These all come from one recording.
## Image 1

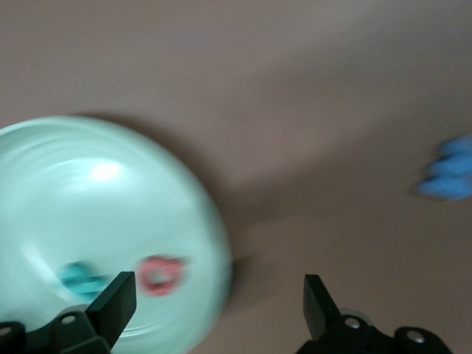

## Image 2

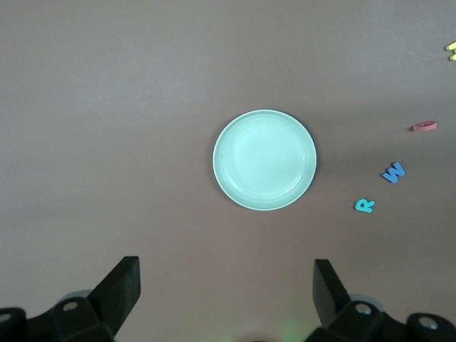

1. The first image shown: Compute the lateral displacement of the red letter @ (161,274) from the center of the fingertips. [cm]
4.8 left
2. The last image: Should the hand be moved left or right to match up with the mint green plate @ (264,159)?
right
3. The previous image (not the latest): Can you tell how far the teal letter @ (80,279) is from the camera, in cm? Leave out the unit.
22.2
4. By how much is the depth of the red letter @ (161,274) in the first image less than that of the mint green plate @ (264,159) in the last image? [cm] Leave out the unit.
37.2
